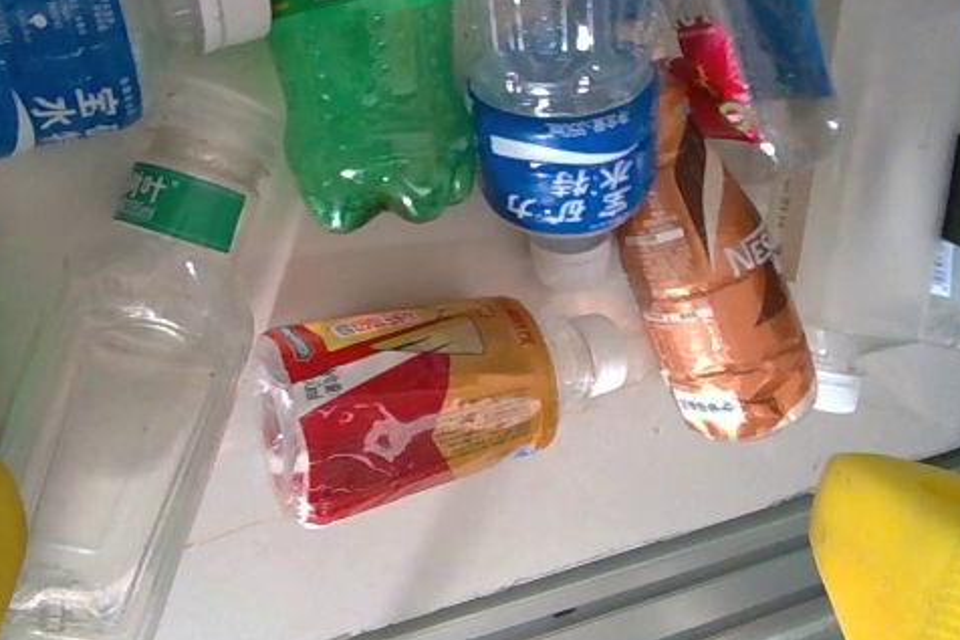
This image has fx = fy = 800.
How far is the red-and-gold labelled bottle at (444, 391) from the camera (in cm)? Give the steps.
Real size ~ 5.5 cm
Edges: (433, 306), (456, 476)
Apparent size = sqrt((456 - 433)**2 + (476 - 306)**2) = 172 px
Depth = focal length * real size / apparent size = 800 * 5.5 / 172 = 25.6 cm
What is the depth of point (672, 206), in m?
0.295
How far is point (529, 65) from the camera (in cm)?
23.4
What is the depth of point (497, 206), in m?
0.275
